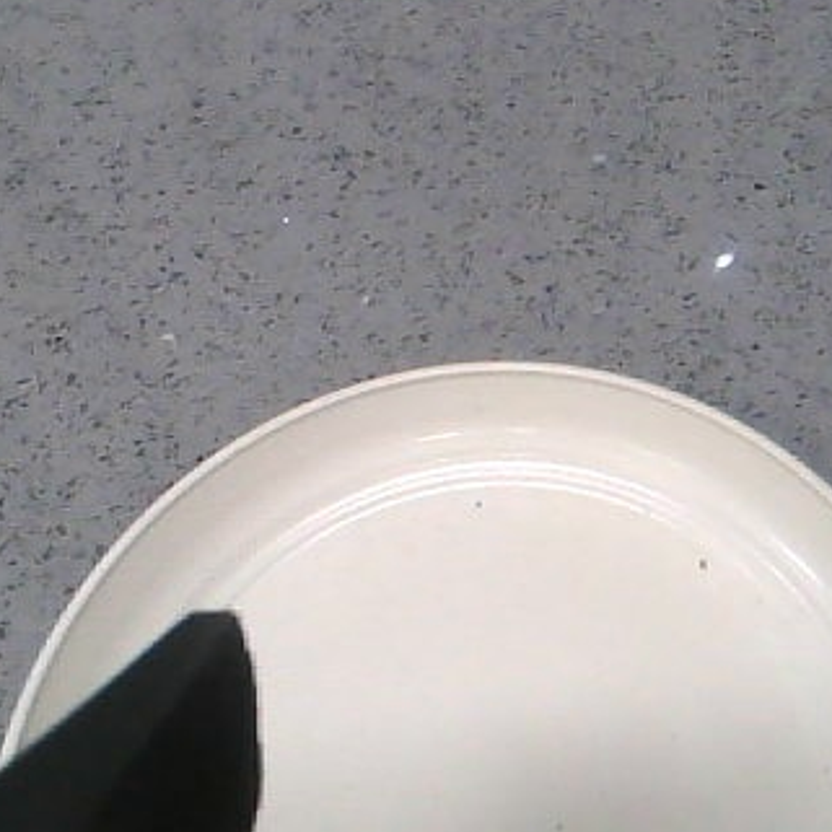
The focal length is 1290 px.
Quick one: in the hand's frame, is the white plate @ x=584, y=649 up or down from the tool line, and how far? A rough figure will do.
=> Down by 0.10m.
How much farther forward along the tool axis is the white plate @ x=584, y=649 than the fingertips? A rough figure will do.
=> 0.15m.
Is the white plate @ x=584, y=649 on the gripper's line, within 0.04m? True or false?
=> False.
